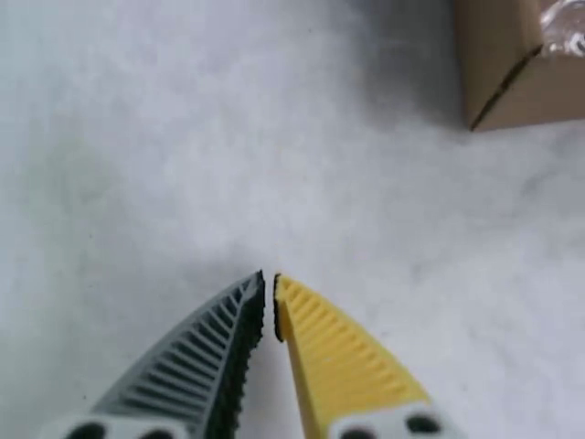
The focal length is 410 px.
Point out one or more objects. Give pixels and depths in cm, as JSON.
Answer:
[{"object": "cardboard box", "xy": [508, 55], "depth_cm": 9.6}]

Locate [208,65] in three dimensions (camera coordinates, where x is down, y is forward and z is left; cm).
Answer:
(-5.9, 15.8, 3.3)

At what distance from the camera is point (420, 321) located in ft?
0.44

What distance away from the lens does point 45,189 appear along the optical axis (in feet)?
0.53

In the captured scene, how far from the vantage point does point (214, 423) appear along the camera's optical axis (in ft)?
0.26

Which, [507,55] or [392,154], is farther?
[392,154]

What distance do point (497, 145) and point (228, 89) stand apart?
3.82 inches

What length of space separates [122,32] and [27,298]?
0.11 metres

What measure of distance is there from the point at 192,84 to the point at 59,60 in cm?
5.9

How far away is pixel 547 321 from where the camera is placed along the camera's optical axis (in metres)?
0.13

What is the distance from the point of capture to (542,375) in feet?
0.41

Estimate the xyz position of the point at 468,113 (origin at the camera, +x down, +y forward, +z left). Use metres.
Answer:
(-0.035, 0.136, -0.057)

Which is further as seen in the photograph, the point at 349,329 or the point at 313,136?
the point at 313,136

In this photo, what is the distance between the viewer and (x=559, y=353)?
126 millimetres

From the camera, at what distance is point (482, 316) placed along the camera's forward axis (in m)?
0.13

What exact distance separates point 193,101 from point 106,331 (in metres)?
0.09

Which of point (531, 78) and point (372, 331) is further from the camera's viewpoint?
point (372, 331)

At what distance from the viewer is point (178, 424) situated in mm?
75
